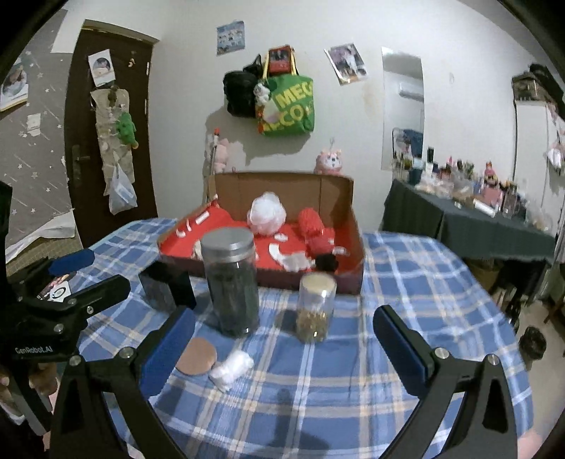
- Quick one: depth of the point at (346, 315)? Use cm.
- 27.8 centimetres
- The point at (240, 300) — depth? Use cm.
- 22.1 centimetres
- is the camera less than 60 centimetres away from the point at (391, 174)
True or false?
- false
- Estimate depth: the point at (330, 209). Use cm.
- 51.6 centimetres
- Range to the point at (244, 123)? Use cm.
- 122.4 centimetres
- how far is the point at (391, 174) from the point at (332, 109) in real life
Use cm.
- 55.4 centimetres
